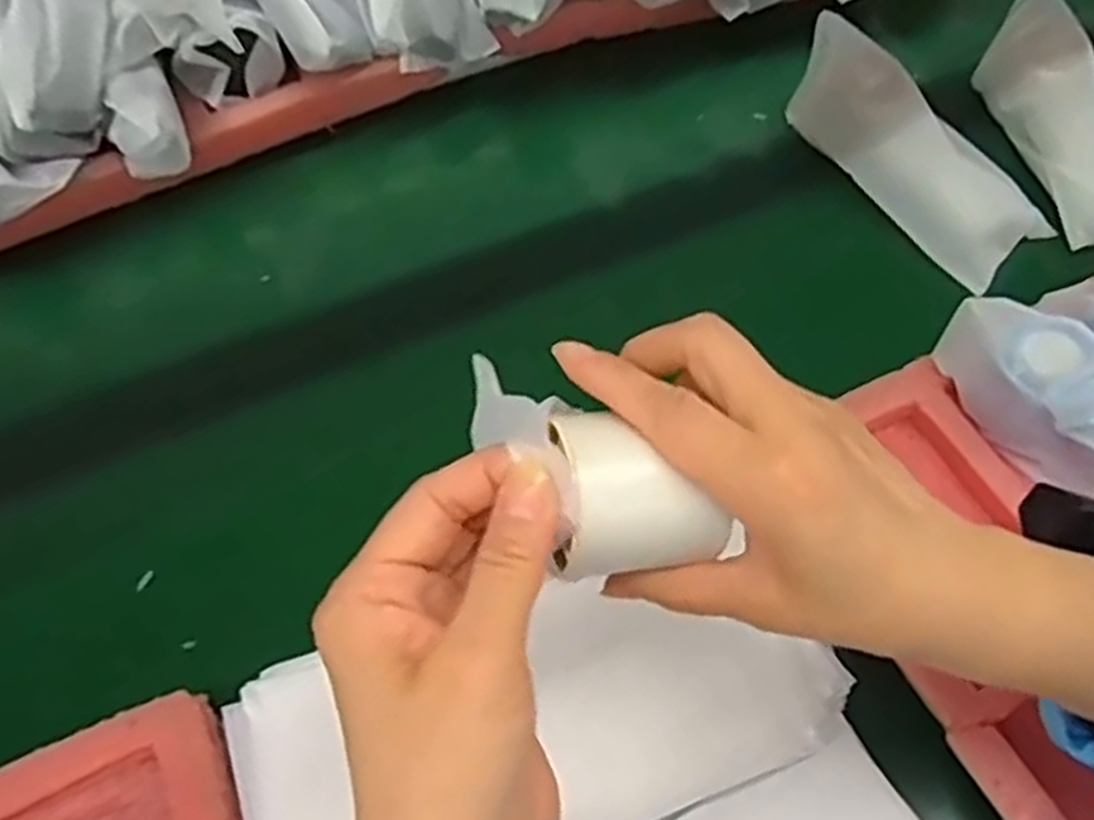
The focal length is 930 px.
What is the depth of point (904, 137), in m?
0.59
